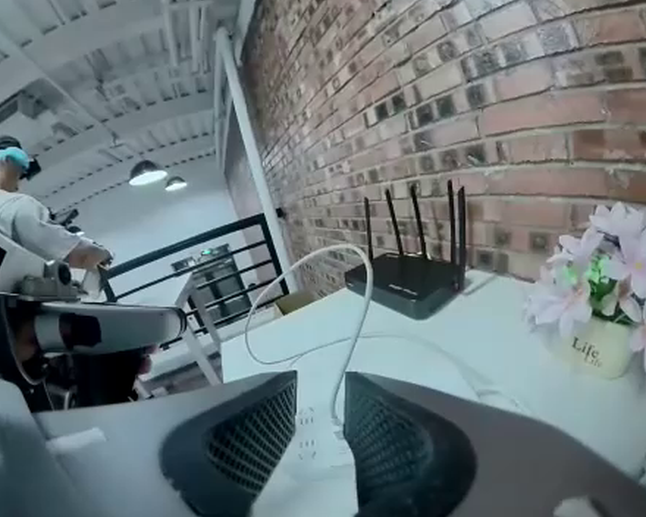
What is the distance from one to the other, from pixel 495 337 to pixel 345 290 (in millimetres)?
365

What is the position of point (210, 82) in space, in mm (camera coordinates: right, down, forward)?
(-1480, -2324, 2321)

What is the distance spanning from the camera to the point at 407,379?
0.878ft

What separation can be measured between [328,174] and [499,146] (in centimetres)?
71.3

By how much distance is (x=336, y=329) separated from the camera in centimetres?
42.6

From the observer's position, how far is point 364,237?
0.885 metres

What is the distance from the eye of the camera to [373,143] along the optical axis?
64.7cm

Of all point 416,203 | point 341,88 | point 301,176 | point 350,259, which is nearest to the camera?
point 416,203

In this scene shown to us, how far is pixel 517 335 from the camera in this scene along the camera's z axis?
26.4 cm

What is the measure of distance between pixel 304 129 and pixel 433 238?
80.3 centimetres

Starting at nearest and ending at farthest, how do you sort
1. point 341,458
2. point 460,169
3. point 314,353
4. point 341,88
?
point 341,458
point 314,353
point 460,169
point 341,88

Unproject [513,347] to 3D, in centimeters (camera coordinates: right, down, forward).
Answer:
(27.6, 12.7, 24.8)

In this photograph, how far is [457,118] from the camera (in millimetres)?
393

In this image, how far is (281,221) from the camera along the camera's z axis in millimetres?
1865

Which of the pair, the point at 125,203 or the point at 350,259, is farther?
the point at 125,203

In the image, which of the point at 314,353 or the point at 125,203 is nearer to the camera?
the point at 314,353

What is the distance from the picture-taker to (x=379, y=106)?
0.566 metres

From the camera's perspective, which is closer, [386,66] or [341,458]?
[341,458]

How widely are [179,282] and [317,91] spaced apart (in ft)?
3.970

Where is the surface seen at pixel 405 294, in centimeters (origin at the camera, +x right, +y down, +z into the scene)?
(15.4, 6.6, 39.3)

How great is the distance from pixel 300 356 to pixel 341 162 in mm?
730

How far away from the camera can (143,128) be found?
2.257m

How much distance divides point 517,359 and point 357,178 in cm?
72.3
